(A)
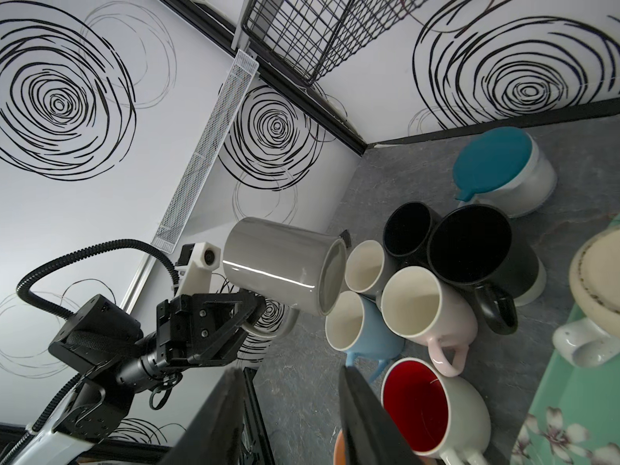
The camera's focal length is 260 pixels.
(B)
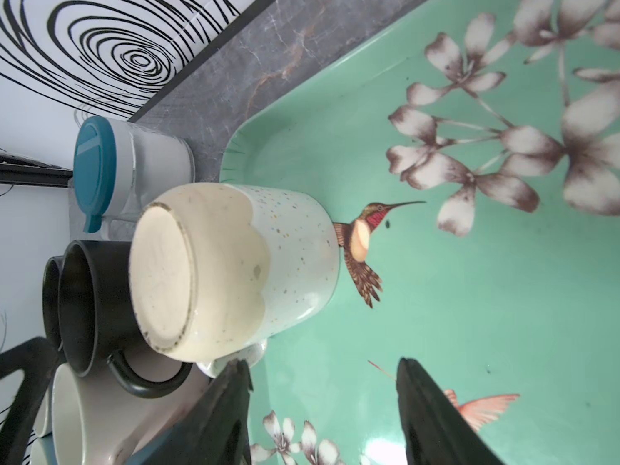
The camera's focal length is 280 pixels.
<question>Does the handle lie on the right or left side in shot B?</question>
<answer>Left.</answer>
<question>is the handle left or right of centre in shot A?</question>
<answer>Right.</answer>
